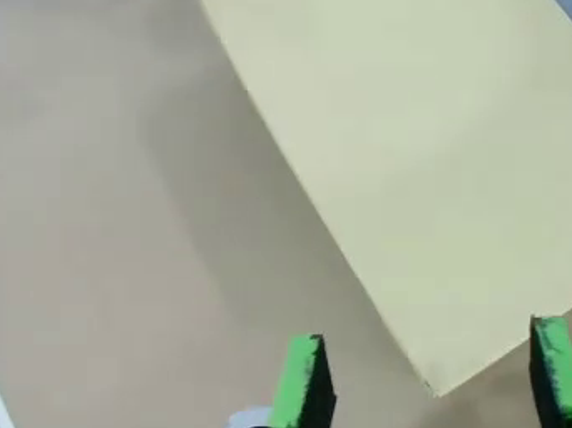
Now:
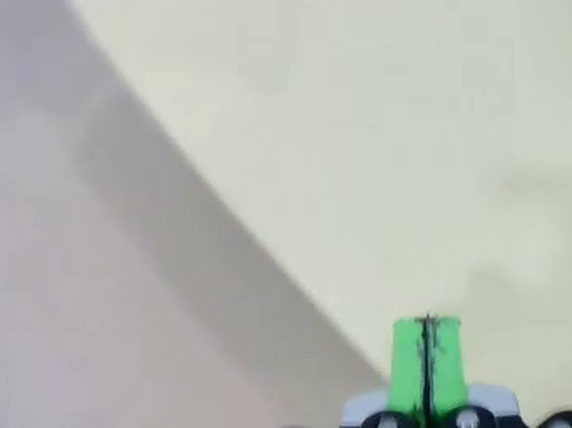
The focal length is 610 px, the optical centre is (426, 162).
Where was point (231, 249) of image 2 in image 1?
[269, 225]
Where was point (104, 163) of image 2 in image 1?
[170, 136]
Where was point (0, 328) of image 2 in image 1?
[19, 263]
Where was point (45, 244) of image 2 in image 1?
[92, 196]
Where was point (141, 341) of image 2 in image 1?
[161, 293]
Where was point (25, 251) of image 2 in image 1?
[69, 198]
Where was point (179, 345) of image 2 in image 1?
[198, 300]
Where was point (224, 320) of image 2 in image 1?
[247, 283]
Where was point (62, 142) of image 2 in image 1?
[134, 113]
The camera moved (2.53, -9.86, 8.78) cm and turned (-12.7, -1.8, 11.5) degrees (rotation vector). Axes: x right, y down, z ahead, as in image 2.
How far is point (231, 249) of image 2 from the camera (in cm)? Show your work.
Match in image 1: (269, 225)
Lens distortion: too large to triangulate
Depth ~ 42.4 cm
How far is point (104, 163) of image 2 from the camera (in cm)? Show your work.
Match in image 1: (170, 136)
Lens distortion: too large to triangulate
Depth ~ 45.7 cm
